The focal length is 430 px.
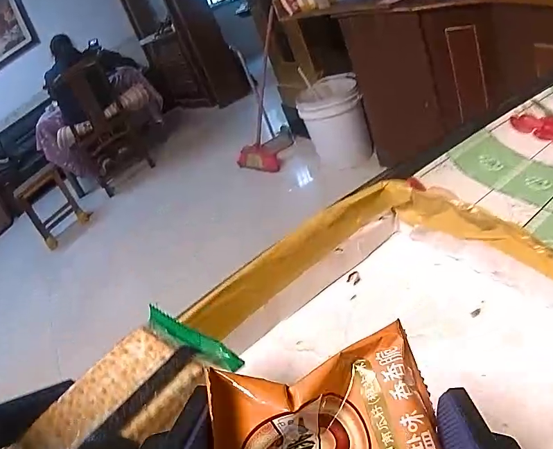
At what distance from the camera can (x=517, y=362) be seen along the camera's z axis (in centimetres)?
18.2

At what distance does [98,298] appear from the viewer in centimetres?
192.1

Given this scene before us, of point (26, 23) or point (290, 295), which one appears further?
point (26, 23)

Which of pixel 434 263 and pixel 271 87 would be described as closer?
pixel 434 263

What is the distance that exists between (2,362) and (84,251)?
835mm

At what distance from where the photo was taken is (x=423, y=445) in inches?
3.76

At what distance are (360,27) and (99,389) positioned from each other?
1580 millimetres

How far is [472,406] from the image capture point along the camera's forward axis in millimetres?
94

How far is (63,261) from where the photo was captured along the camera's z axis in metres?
2.441

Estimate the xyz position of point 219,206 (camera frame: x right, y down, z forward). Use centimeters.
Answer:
(-29.0, -9.6, 215.7)

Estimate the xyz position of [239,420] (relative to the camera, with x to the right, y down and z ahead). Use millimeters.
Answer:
(-11, 53, 109)

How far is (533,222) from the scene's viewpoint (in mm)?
258

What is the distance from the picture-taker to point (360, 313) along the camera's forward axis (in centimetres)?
25.0

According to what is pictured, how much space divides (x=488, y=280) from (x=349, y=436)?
0.170 metres

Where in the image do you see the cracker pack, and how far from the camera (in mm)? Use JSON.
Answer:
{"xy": [123, 382], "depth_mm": 157}

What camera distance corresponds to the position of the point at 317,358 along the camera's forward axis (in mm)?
236

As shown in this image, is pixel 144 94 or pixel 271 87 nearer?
pixel 271 87

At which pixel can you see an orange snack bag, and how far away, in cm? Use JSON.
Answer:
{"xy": [317, 445], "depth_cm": 10.1}

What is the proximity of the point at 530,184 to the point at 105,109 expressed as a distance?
120.11 inches
